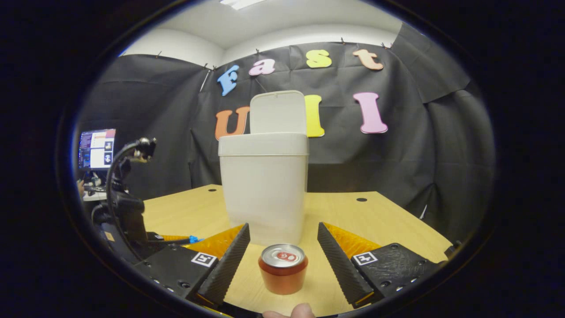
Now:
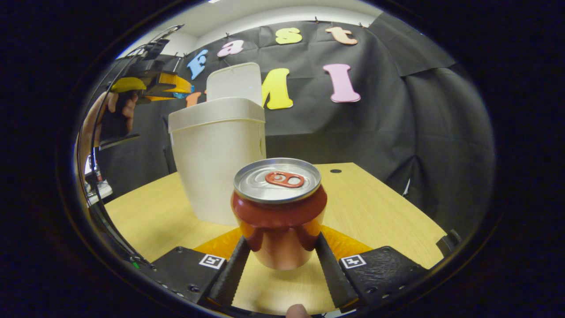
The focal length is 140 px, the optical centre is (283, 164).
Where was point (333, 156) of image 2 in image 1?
[360, 185]
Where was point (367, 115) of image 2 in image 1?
[392, 146]
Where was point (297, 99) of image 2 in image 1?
[329, 128]
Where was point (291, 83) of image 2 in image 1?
[323, 112]
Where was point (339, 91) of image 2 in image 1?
[368, 122]
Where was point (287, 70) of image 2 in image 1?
[319, 98]
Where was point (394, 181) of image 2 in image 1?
[413, 207]
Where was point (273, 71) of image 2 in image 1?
[306, 97]
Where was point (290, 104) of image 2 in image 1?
[322, 133]
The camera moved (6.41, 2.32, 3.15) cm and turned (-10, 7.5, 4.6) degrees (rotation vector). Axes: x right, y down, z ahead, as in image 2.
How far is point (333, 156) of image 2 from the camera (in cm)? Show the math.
Same point in image 1: (360, 185)
Lens distortion: too large to triangulate
Depth by eye ≈ 71.8 cm
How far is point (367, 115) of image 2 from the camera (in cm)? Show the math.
Same point in image 1: (392, 146)
Lens distortion: too large to triangulate
Depth by eye ≈ 60.3 cm
